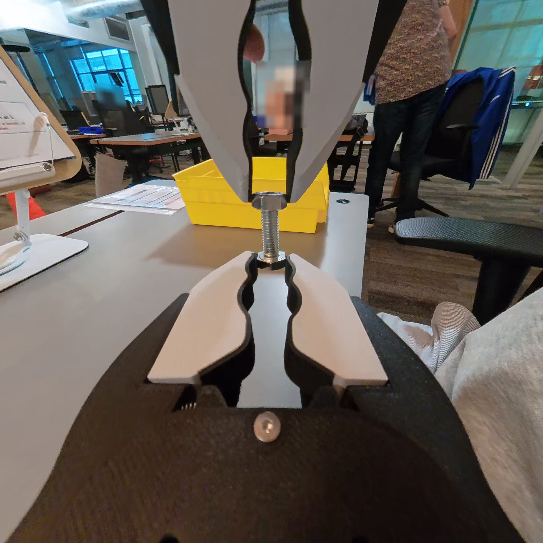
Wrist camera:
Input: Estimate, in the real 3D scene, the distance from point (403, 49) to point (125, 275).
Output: 1.866 m
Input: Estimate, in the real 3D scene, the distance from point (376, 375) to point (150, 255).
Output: 0.414 m
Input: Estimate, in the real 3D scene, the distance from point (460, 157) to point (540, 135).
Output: 1.997 m
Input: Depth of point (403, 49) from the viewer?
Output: 1.301 m
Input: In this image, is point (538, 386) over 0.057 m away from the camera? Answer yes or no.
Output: yes
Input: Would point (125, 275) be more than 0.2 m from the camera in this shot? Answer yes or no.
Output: yes
